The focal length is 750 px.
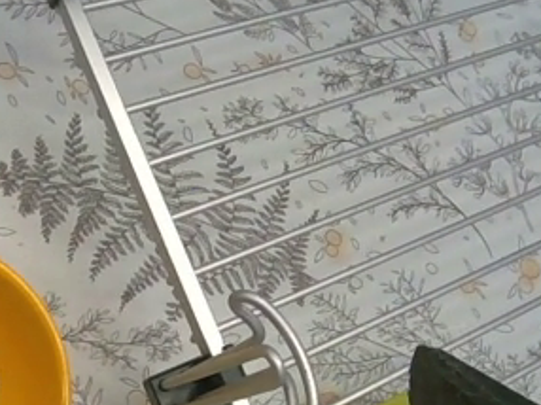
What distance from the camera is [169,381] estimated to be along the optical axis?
253mm

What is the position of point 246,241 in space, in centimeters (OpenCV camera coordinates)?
(-1.1, 1.9, 34.9)

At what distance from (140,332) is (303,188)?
0.109 m

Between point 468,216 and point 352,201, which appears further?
point 468,216

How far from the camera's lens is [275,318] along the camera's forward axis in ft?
0.705

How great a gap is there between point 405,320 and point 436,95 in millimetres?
128

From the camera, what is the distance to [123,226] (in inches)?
12.92

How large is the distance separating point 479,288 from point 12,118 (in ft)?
0.805

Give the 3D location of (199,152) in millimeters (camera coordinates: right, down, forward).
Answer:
(-34, -23, 353)

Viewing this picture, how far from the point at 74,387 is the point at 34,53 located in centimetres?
15.1

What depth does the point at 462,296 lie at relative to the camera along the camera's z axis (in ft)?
1.266

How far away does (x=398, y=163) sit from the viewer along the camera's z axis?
39.6 centimetres

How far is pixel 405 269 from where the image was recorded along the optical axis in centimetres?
37.7

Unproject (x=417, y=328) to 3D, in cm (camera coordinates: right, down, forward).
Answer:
(7.2, 6.2, 37.0)

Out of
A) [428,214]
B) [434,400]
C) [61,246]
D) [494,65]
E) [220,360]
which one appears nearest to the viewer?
[434,400]

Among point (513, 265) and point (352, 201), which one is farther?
point (513, 265)

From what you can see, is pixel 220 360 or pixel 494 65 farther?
pixel 494 65

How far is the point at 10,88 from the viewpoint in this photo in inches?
12.89

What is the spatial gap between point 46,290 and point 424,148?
0.695 feet

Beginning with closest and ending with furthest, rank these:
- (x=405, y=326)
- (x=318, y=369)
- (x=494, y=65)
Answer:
(x=318, y=369)
(x=405, y=326)
(x=494, y=65)

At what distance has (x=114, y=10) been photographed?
0.360 m

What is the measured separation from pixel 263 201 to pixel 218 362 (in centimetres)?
13.5

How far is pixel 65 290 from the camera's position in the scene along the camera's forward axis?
309 millimetres
